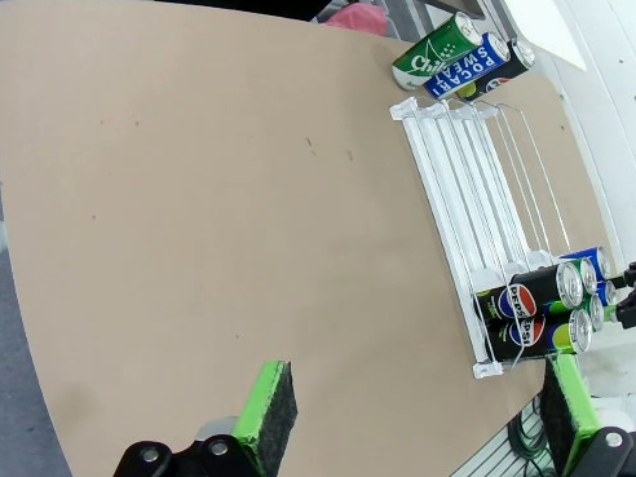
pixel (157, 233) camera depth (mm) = 380
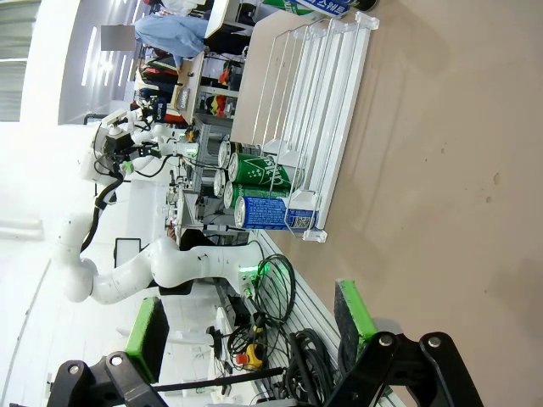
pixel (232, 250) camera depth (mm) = 1088
